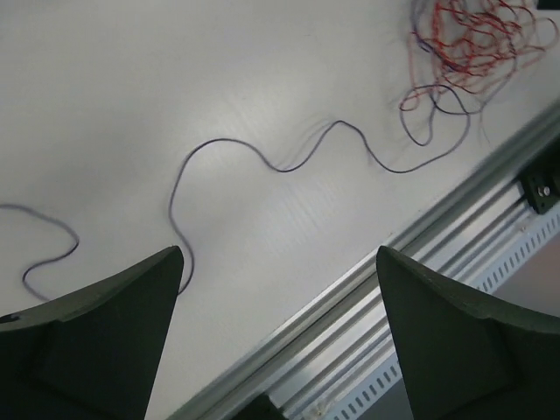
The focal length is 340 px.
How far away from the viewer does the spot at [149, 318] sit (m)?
0.115
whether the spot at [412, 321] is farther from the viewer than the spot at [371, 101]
No.
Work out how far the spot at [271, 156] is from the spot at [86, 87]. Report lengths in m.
0.163
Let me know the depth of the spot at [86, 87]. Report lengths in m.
0.272
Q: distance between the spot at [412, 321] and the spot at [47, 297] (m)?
0.298
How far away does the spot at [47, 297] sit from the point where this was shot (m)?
0.290
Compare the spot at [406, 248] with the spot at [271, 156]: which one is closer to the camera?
spot at [271, 156]
